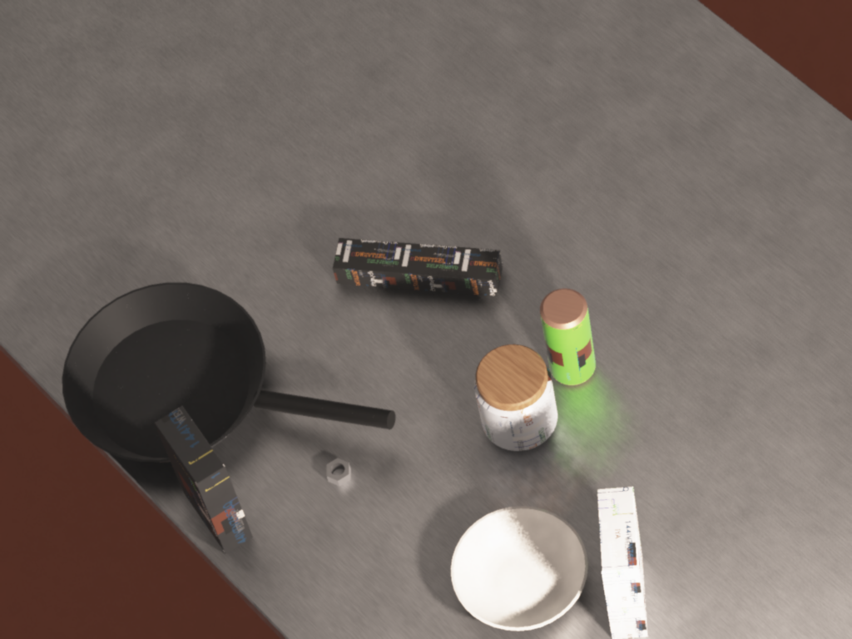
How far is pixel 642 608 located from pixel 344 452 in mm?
425

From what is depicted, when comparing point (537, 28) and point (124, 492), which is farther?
point (124, 492)

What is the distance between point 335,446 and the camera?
10.501 feet

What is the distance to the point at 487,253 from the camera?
3.27 metres

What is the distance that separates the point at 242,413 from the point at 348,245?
243 mm

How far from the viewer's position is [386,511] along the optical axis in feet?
10.33

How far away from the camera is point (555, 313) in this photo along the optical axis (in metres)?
3.10

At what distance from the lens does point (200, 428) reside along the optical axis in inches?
127.18

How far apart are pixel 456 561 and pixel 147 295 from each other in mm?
518

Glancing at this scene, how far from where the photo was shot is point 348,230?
335.1cm

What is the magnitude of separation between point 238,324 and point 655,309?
487mm

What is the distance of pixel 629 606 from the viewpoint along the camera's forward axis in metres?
2.96

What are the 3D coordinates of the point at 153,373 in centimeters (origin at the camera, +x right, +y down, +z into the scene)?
(-32.0, 6.4, 327.6)

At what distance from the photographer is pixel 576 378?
318.7cm

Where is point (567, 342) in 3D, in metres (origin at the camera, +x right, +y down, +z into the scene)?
(0.157, 0.026, 3.117)

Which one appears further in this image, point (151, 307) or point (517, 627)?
point (151, 307)

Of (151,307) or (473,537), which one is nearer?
(473,537)
